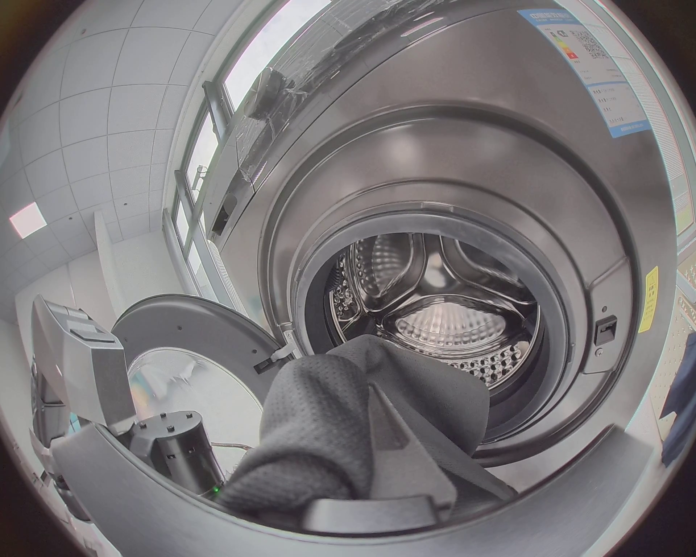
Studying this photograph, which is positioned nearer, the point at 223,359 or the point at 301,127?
the point at 301,127

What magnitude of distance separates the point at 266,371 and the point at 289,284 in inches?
5.83

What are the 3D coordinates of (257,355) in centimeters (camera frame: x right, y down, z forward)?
(-14.1, 12.1, 26.2)

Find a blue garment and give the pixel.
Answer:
(682, 406)

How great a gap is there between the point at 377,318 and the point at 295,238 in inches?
16.20

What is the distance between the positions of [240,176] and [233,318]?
208 millimetres

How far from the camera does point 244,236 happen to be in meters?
0.254

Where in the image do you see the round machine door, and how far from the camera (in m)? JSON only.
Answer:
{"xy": [189, 348], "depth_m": 0.231}

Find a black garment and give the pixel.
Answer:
(326,421)

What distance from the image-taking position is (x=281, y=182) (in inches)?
7.12

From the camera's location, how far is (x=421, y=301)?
46.7 centimetres

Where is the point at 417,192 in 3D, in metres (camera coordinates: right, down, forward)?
(0.051, -0.063, 0.127)

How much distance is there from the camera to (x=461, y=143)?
3.74 inches

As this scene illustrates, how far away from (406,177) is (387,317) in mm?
468

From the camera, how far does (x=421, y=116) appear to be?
0.321 ft

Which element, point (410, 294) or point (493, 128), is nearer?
point (493, 128)

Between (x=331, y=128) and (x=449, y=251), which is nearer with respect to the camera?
(x=331, y=128)

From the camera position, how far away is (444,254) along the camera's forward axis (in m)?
0.383

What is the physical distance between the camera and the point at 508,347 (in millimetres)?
343

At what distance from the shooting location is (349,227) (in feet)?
0.533
